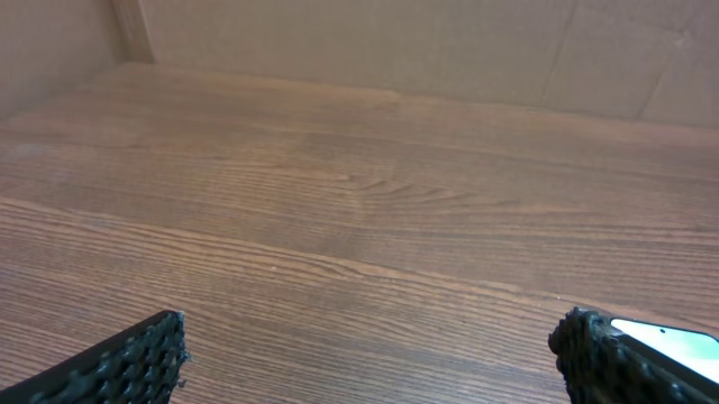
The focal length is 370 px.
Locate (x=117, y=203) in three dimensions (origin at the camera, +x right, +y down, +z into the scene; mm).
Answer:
(-244, 1, 363)

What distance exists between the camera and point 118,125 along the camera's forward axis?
48.6 centimetres

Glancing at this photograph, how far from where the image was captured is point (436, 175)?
1.373ft

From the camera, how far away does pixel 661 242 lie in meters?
0.346

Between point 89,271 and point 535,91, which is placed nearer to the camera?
point 89,271

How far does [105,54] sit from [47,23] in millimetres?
98

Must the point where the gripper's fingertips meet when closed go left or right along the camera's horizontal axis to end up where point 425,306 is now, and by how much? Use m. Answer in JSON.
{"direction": "right", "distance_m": 0.051}

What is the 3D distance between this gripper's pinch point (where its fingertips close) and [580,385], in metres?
0.054

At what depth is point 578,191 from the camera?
40.5 centimetres

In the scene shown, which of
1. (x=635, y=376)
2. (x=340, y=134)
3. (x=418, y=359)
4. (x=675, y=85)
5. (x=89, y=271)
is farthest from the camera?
(x=675, y=85)

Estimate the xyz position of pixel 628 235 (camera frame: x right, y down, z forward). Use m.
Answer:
(0.261, 0.032, 0.352)

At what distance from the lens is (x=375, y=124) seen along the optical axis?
1.676 feet

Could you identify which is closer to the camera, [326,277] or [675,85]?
[326,277]

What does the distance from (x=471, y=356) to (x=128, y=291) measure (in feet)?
0.863

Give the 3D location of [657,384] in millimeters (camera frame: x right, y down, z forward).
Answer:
(54, 33, 65)

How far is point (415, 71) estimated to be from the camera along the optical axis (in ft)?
1.900

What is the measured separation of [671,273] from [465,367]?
22.0 centimetres

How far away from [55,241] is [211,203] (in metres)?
0.134

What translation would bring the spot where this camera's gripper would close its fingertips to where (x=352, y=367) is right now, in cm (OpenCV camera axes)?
(-0.5, 7.7, 14.8)

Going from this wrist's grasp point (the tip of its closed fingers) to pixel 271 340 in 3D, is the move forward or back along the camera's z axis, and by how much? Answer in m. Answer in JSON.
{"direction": "forward", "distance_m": 0.161}

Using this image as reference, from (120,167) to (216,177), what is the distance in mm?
113

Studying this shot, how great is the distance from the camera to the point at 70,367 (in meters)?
0.060

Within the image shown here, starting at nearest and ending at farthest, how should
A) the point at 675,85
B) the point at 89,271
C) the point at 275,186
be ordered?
the point at 89,271
the point at 275,186
the point at 675,85

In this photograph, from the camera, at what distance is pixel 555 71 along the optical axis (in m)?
0.540

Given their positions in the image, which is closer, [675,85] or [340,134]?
[340,134]

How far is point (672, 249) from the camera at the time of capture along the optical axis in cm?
33.9

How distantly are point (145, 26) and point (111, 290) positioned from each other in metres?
0.539
